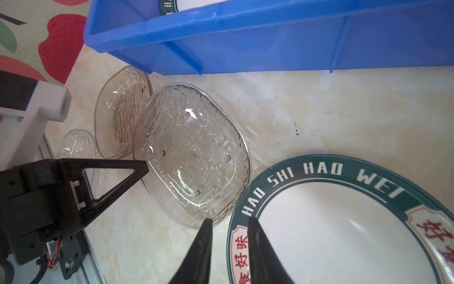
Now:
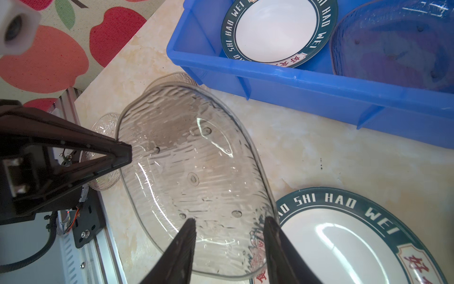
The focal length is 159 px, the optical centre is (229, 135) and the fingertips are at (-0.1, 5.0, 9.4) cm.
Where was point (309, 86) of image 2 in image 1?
[236, 22]
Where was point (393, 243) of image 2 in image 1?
[399, 209]
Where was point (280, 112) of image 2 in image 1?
[241, 79]
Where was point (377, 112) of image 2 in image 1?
[342, 33]
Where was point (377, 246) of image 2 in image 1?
[380, 217]
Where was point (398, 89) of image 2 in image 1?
out of view
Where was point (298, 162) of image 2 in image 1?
[269, 134]
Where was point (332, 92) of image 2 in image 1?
[265, 19]
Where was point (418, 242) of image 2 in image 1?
[432, 202]
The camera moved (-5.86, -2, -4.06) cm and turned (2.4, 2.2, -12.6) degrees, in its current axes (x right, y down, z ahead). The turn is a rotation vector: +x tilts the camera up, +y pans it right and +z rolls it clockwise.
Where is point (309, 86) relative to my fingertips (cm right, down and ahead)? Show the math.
Same point in image 1: (236, 22)
Lens distortion: small
Corrected for the turn = (236, 22) rotated by (-2.4, -2.2, 12.6) degrees = (253, 36)
Disparity in x = 253 - 309 = -56 px
Pixels from centre = 253 - 229 = 24 px
Depth = (focal length * move right - pixels from centre * move ahead) / disparity = (159 * (-5.86) - 24 * (-4.06)) / (-56) = (-931.74 - (-97.44)) / (-56) = -834.3 / (-56) = 14.9 cm
Right of the camera ~ 7.5 cm
Down from the camera ~ -4.3 cm
From the fingertips = (right, down, depth) - fingertips = (7.5, -4.3, 14.9) - (-0.1, 5.0, 9.4) = (7.6, -9.3, 5.5) cm
Between the fingers? no
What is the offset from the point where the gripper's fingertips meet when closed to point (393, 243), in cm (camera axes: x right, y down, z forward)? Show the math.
Same point in image 1: (399, 209)
Lens distortion: small
Corrected for the turn = (399, 209) rotated by (-2.4, -2.2, 12.6) degrees = (370, 249)
Disparity in x = 370 - 393 = -23 px
Pixels from centre = 370 - 229 = 141 px
Depth = (focal length * move right - pixels from centre * move ahead) / disparity = (159 * (-5.86) - 141 * (-4.06)) / (-23) = (-931.74 - (-572.46)) / (-23) = -359.28 / (-23) = 15.6 cm
Right of the camera ~ 16.1 cm
Down from the camera ~ 9.9 cm
From the fingertips = (right, down, depth) - fingertips = (16.1, 9.9, 15.6) - (-0.1, 5.0, 9.4) = (16.2, 4.9, 6.2) cm
Between the fingers? no
